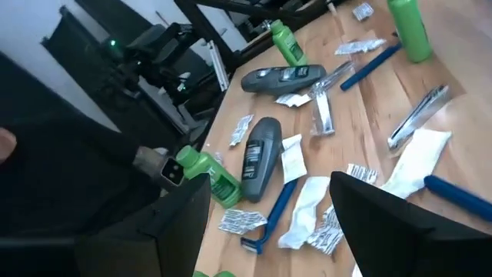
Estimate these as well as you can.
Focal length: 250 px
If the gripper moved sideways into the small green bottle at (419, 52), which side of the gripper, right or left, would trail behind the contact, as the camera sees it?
left
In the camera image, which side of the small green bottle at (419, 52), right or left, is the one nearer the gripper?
left
